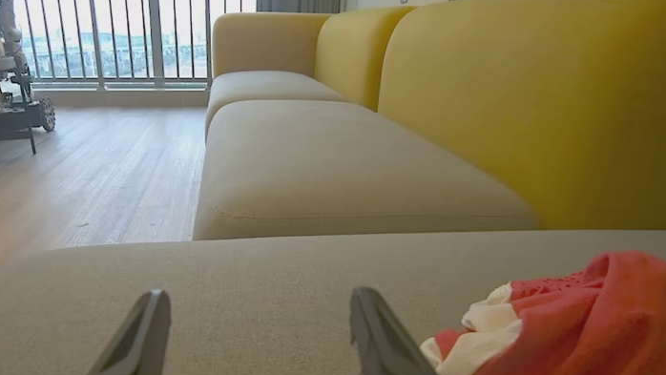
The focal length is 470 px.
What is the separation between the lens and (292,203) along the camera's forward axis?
74.3cm

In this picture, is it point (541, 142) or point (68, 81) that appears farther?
point (68, 81)

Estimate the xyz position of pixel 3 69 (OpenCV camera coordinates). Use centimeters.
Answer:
(-146.1, -54.0, 191.5)

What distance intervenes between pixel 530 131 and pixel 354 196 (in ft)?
1.11

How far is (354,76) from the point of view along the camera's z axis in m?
1.88

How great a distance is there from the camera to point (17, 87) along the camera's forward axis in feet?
8.34

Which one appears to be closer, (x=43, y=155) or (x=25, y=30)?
(x=43, y=155)

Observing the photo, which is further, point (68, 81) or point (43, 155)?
point (68, 81)

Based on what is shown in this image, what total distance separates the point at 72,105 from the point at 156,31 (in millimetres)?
829

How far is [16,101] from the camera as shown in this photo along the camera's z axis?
2415 mm

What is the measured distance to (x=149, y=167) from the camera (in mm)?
1993

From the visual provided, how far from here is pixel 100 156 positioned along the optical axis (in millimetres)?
2121

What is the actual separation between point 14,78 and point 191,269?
103.19 inches

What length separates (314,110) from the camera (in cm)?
139.5

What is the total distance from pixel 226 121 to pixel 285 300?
0.96 metres

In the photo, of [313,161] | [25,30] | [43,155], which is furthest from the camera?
[25,30]

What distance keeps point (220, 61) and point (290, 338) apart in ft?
8.50

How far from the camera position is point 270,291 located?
0.41m

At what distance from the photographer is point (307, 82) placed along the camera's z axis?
205.8cm

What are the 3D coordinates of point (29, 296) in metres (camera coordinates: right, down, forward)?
(-0.277, 0.099, 0.384)

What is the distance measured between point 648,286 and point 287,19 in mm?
2578

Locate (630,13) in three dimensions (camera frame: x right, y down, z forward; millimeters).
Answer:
(416, -244, 745)

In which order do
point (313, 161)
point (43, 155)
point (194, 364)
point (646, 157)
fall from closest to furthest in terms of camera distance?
1. point (194, 364)
2. point (646, 157)
3. point (313, 161)
4. point (43, 155)
